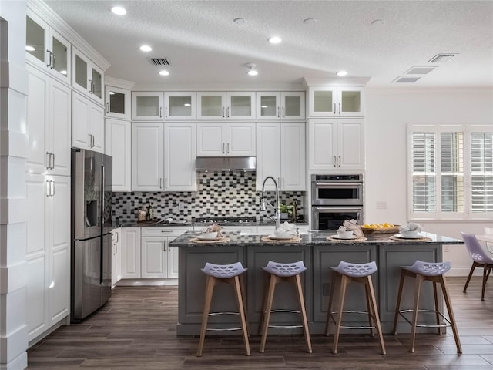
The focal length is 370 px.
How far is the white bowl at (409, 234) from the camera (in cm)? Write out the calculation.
Endpoints: (400, 233), (418, 233)
Physical size: about 16.8 cm
Size in pixels = 418 - 400 = 18 px
Distance from the camera = focal length * physical size / size in pixels = 370 * 16.8 / 18 = 345.3 cm
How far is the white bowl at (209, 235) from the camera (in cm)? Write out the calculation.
Endpoints: (199, 236), (217, 235)
Physical size: about 16.2 cm
Size in pixels = sqrt((217 - 199)^2 + (236 - 235)^2) = 18 px
Distance from the camera = focal length * physical size / size in pixels = 370 * 16.2 / 18 = 333.0 cm
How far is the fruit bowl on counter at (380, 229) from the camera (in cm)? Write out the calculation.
Endpoints: (360, 228), (399, 226)
Physical size: about 39.2 cm
Size in pixels = sqrt((399 - 360)^2 + (228 - 226)^2) = 39 px
Distance from the camera = focal length * physical size / size in pixels = 370 * 39.2 / 39 = 371.9 cm
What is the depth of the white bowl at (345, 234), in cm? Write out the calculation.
Endpoints: (337, 234), (353, 235)
Physical size: about 14.6 cm
Size in pixels = sqrt((353 - 337)^2 + (235 - 234)^2) = 16 px
Distance from the camera = focal length * physical size / size in pixels = 370 * 14.6 / 16 = 337.6 cm
